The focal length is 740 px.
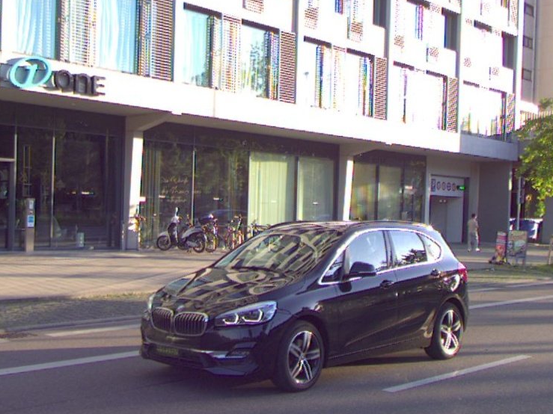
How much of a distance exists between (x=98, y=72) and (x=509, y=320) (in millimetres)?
12611

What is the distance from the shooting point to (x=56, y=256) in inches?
745

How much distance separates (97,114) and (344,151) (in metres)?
12.6

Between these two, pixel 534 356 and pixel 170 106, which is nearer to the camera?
pixel 534 356

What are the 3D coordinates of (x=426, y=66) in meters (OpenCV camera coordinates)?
(6.23, -5.77, 32.93)

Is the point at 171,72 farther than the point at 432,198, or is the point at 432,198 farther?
the point at 432,198

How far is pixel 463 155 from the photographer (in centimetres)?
4009

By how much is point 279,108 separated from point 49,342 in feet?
58.2

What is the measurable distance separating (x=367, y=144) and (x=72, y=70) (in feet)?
50.1

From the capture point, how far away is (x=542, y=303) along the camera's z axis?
1540 centimetres

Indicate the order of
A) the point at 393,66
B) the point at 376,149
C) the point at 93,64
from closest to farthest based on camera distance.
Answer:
the point at 93,64 → the point at 393,66 → the point at 376,149

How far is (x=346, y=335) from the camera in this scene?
7388 mm

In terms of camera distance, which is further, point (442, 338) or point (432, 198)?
point (432, 198)

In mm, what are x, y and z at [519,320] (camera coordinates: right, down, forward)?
(3805, 1742, 12525)

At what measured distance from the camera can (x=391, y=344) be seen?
8285 mm

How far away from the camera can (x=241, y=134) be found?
27589 mm

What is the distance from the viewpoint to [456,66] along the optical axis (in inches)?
1374

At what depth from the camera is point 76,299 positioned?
1276 cm

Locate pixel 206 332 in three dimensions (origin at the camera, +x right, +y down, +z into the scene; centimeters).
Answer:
(-66, 112, 686)

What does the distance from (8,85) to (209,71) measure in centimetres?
764

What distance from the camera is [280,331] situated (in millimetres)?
6694

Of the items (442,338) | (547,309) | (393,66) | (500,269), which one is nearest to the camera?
(442,338)

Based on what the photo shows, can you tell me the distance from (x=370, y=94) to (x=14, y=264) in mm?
17784
